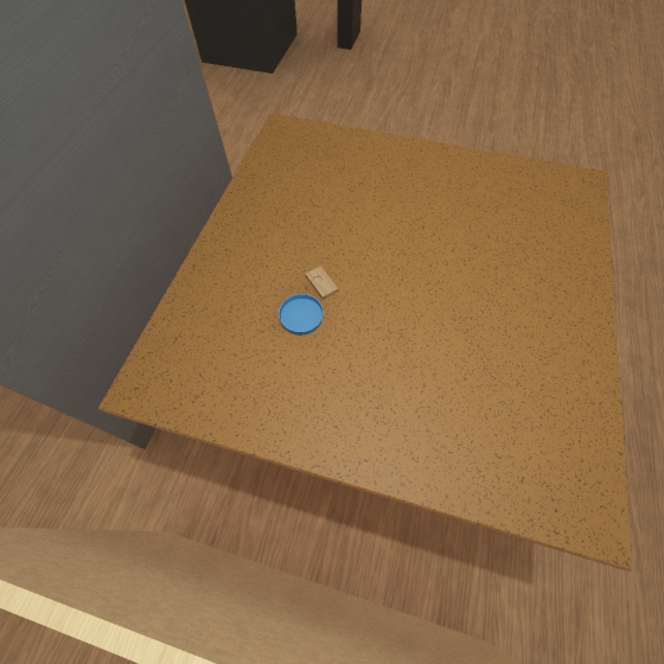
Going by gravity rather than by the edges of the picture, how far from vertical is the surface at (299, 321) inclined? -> 90 degrees
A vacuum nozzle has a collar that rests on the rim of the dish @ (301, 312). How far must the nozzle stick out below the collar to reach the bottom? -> 1.4cm
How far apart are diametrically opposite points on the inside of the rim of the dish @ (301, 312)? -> 9.1cm
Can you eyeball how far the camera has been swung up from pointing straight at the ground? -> 28 degrees
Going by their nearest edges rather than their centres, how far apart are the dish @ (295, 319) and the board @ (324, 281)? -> 1.4cm
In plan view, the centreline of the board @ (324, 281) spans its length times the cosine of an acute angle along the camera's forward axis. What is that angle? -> 31 degrees
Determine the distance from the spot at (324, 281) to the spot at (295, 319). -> 10.8cm
